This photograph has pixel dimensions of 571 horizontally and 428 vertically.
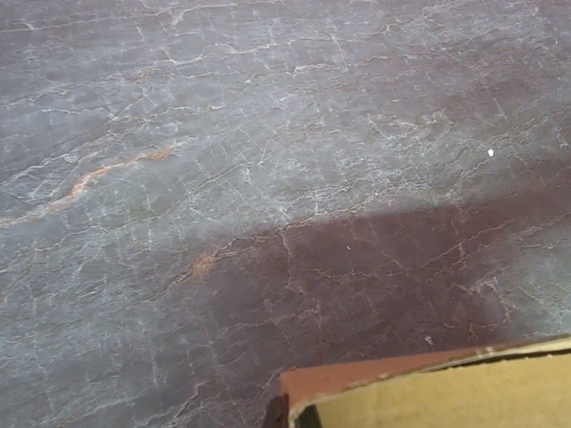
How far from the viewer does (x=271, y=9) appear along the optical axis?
0.401 metres

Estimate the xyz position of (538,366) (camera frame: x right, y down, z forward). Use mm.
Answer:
(82, 46, 117)

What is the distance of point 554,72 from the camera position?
1.296 feet

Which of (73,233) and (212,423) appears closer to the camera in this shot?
(212,423)

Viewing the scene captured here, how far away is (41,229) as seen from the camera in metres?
0.260

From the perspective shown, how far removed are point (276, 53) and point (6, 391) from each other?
331 mm

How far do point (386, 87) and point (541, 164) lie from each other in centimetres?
15.8

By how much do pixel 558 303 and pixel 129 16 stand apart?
45.7 centimetres

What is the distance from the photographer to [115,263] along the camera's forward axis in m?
0.253

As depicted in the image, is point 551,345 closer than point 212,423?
Yes

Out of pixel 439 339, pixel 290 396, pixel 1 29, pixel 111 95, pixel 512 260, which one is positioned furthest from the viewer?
pixel 1 29

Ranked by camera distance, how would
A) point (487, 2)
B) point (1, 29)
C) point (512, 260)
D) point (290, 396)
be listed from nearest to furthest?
1. point (290, 396)
2. point (512, 260)
3. point (1, 29)
4. point (487, 2)

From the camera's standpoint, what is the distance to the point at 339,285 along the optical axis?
260mm

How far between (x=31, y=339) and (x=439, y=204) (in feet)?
0.999

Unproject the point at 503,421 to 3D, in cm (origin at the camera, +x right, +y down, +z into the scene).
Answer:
(6.3, 5.6, 10.4)

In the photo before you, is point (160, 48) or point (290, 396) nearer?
point (290, 396)

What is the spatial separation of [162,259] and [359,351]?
0.147 meters

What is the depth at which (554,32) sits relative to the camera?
0.430 meters

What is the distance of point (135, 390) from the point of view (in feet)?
0.717

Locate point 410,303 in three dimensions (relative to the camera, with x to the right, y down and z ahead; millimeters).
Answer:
(89, 60, 258)

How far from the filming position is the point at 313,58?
1.213 ft

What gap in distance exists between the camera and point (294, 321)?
0.245m

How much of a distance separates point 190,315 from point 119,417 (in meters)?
0.065
